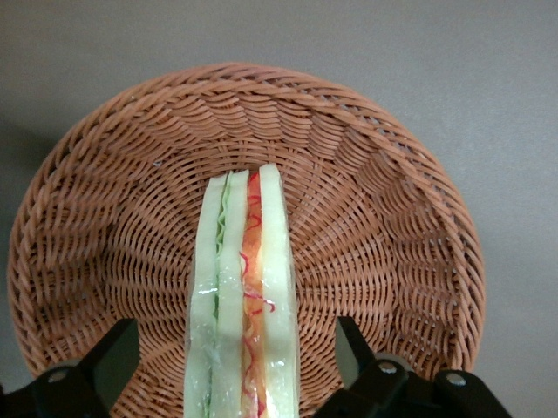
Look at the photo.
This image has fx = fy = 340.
* **distance between the surface at (285, 151) and the sandwich at (245, 305):** 0.109 meters.
* **the surface at (40, 225) camera depth:** 0.204 meters.
* **distance from camera to the surface at (285, 151):** 0.226 meters.
* **camera range to the sandwich at (245, 305):** 0.161 meters.
